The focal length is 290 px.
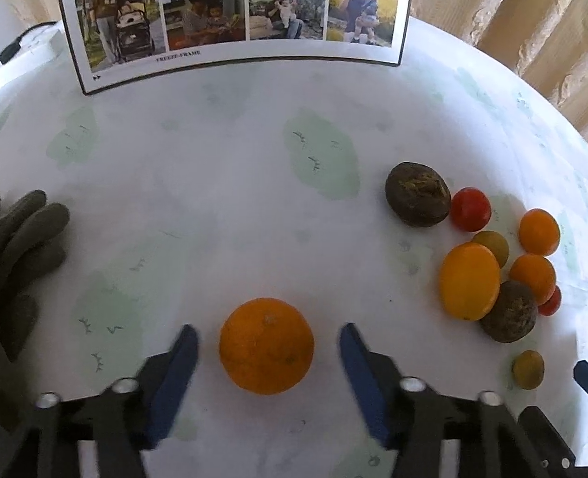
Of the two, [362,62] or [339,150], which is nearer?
[339,150]

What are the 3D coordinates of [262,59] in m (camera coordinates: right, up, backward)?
(-0.023, 0.152, -0.207)

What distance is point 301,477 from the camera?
0.104 metres

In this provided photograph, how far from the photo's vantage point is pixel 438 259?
15.8 centimetres

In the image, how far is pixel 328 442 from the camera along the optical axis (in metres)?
0.113

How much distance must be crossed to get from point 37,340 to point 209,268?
0.116 metres

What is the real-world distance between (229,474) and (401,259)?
14.6cm

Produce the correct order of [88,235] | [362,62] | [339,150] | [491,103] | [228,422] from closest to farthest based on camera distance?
[228,422] < [88,235] < [339,150] < [362,62] < [491,103]

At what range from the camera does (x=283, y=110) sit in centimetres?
18.5

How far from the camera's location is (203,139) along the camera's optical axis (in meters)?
0.167

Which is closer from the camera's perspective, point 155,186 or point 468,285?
point 468,285

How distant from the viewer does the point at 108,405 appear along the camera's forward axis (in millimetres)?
57

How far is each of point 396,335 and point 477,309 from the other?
0.157 feet

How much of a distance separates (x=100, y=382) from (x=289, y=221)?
5.24 inches

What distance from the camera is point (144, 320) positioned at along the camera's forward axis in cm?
12.3

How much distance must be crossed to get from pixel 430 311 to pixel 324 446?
0.303ft

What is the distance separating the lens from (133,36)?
155 mm

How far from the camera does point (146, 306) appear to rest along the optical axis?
126 millimetres

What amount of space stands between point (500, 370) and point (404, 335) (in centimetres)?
8.7

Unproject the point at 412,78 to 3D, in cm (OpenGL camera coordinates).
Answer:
(11.7, 15.5, -22.9)

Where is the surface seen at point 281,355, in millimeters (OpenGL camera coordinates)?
(-4, -42, -98)

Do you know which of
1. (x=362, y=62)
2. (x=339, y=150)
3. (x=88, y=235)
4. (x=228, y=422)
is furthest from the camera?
(x=362, y=62)

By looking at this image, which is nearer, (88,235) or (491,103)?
(88,235)
